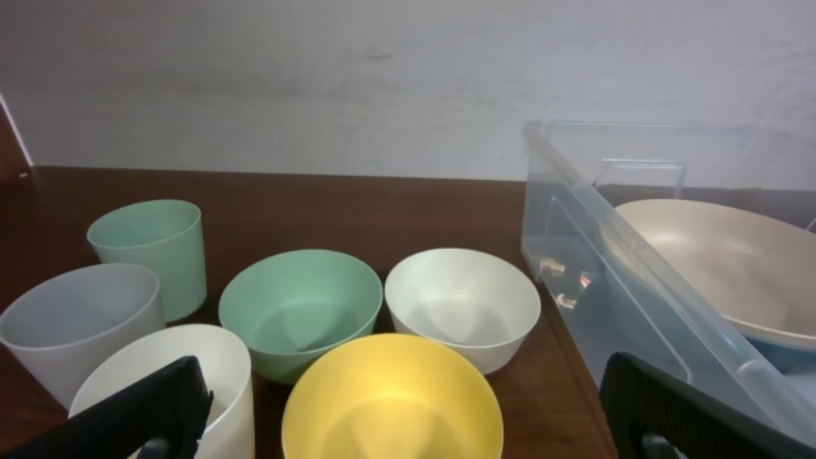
The displacement from the fingertips to the yellow bowl @ (392, 400) in the end-effector frame is 11 mm left, 157 mm down and 132 mm forward.
With respect to the gripper tips, the lateral displacement of the white bowl @ (463, 300) is 50 mm right.
To be level with the white bowl @ (463, 300), the gripper must still advance 241 mm.
The lateral shift required before the jaws line up with the white cup @ (89, 311) is 214 mm left.
